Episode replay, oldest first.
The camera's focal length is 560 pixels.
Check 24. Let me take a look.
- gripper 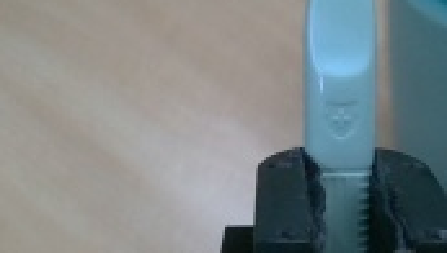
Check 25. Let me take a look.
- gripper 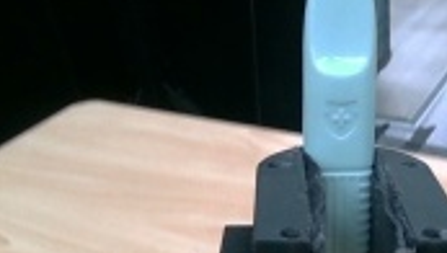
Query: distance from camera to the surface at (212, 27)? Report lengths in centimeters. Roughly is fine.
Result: 139
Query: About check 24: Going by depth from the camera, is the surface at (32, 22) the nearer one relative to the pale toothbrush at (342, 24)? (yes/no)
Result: no
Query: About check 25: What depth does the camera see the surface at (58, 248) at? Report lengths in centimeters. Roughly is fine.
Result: 38
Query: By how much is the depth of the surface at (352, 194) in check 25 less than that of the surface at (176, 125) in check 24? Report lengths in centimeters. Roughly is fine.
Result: 19
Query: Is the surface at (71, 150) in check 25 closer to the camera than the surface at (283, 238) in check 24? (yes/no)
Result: no
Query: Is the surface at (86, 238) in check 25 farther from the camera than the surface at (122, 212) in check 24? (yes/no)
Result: yes
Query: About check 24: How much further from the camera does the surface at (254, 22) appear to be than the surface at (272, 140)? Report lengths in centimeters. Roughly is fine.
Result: 5
